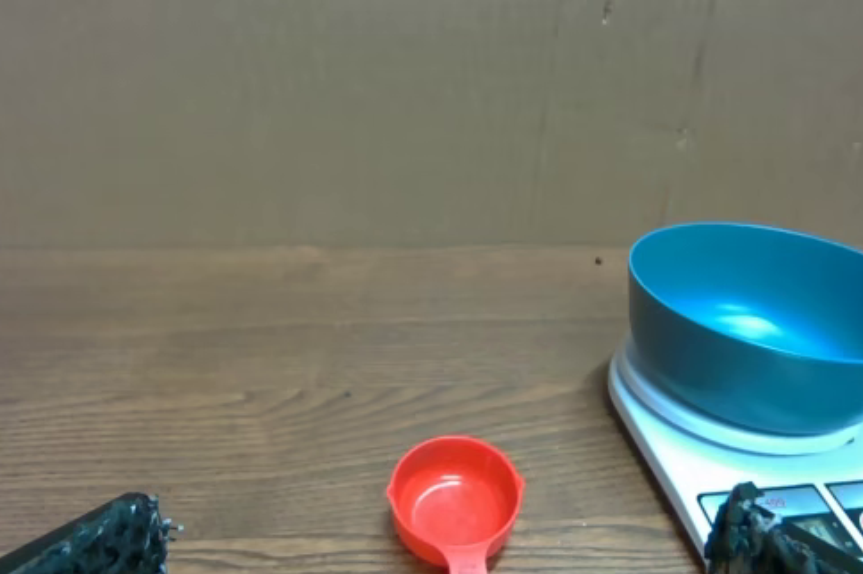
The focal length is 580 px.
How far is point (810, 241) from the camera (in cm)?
38.3
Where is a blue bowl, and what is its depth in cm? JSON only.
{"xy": [792, 325], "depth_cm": 39.3}
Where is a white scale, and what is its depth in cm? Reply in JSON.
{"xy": [846, 514], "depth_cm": 29.1}
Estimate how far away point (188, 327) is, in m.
0.464
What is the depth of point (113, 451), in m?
0.341
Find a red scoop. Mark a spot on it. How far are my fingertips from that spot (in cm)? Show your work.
Where the fingertips would meet: pixel (439, 527), depth ≈ 9.5 cm
Red scoop: pixel (457, 508), depth ≈ 30.3 cm
Ahead = object depth - fingertip depth = 30.3 - 9.5 = 20.8 cm
Right of the fingertips ≈ 0.7 cm
Down from the fingertips ≈ 6.4 cm
Straight-line distance = sqrt(ahead^2 + right^2 + down^2) = sqrt(20.8^2 + 0.7^2 + 6.4^2) = 21.8 cm
